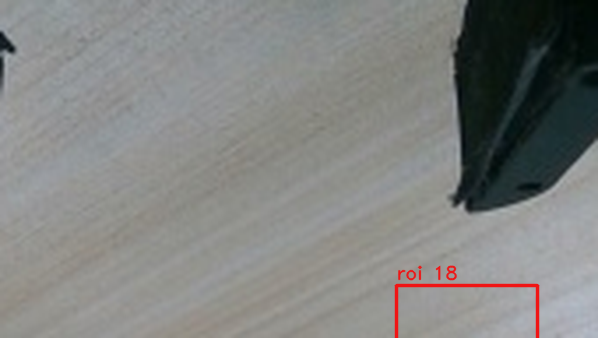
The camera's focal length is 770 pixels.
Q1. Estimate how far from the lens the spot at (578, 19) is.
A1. 6.3 cm

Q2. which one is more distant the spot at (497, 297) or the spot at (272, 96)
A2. the spot at (497, 297)

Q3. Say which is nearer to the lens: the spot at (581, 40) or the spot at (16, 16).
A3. the spot at (581, 40)

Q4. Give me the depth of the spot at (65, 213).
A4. 14.2 cm

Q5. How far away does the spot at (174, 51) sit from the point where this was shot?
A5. 12.5 cm

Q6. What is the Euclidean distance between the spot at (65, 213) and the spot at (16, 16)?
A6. 3.9 cm

